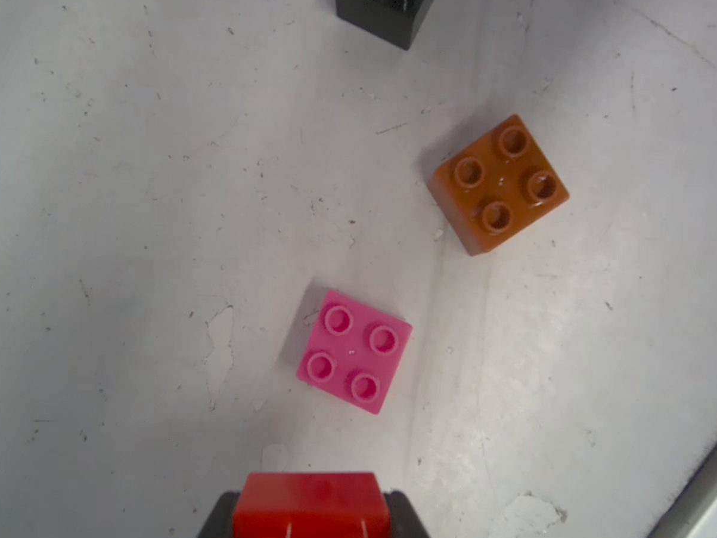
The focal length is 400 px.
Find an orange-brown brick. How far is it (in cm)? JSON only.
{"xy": [494, 187], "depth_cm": 13.2}
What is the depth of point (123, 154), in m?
0.17
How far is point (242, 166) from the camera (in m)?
0.16
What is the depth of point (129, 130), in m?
0.17
